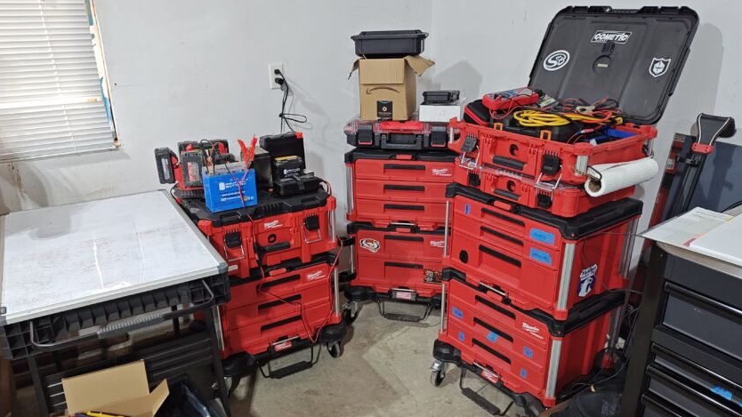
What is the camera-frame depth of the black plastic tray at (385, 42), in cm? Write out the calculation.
Edges: (350, 38), (427, 36)
Real size parallel to the image plane ≈ 35.1 cm
Size in the image = √((427 - 350)² + (38 - 36)²) = 77 px
Focal length ≈ 550 px
Distance = focal length × real size / size in the image = 550 × 35.1 / 77 = 250.7 cm
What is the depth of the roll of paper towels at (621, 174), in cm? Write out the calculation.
Edges: (583, 184), (658, 164)
Real size parallel to the image plane ≈ 24.8 cm
Size in the image = √((658 - 583)² + (184 - 164)²) = 78 px
Distance = focal length × real size / size in the image = 550 × 24.8 / 78 = 174.9 cm
